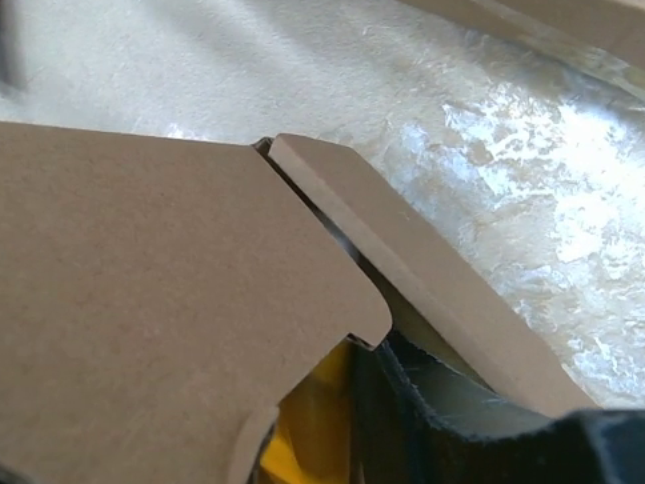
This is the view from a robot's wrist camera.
Checking: how far is the spot at pixel x=623, y=34 from my camera right now?
[A] 106 millimetres
[B] 72 millimetres
[A] 106 millimetres

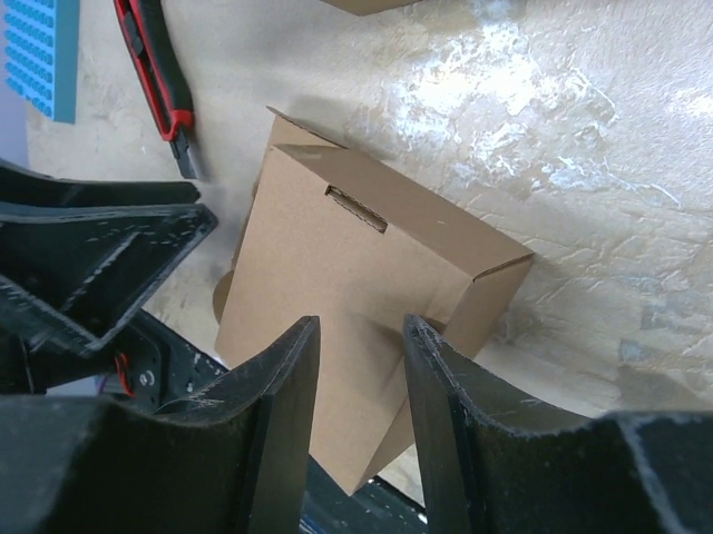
Checking: how far is the spot at pixel x=30, y=290 from my camera right now?
[A] 187 millimetres
[B] 106 millimetres
[C] 587 millimetres
[D] 332 millimetres
[A] 187 millimetres

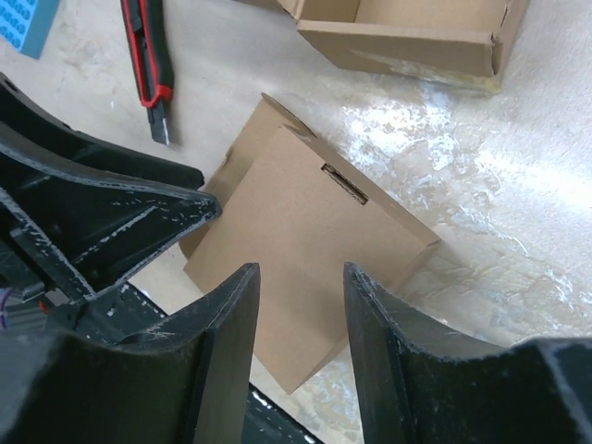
Checking: how far is the spot at pixel x=22, y=371 from my camera right now?
[A] 70 millimetres
[B] 32 millimetres
[C] 15 millimetres
[D] 7 millimetres
[B] 32 millimetres

